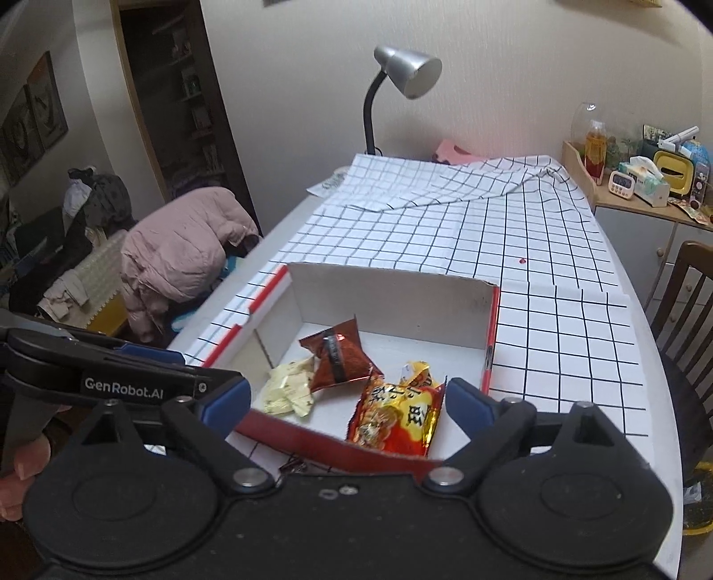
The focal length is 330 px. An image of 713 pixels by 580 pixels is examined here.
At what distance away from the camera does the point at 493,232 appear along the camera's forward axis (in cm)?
62.7

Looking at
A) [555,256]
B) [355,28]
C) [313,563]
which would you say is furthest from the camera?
[355,28]

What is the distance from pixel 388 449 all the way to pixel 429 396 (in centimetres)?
6.7

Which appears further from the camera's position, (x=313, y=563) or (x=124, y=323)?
(x=124, y=323)

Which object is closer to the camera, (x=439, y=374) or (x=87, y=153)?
(x=439, y=374)

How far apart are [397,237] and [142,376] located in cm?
60.2

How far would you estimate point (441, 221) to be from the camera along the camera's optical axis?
687 mm

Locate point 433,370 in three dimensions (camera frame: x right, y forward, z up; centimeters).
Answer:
(10.4, 40.3, -8.3)

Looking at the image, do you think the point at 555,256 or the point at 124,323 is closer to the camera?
the point at 555,256

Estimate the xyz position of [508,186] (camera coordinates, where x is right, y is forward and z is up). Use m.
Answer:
(0.409, 0.753, 0.302)

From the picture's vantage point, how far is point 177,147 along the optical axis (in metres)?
2.838

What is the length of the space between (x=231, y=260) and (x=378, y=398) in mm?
1045

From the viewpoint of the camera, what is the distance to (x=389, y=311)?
43.1cm

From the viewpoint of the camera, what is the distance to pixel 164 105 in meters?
2.483

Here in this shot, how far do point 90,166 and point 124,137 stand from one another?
310 millimetres

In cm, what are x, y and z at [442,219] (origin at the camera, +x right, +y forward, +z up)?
(20.2, 69.6, 18.4)

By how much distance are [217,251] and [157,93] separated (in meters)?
2.690

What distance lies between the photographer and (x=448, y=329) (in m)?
0.411

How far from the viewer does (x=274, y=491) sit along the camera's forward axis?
53 millimetres

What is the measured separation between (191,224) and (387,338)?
3.004ft

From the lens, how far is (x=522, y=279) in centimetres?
50.5

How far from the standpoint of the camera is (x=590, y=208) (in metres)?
0.648

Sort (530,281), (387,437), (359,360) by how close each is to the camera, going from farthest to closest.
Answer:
(530,281), (359,360), (387,437)
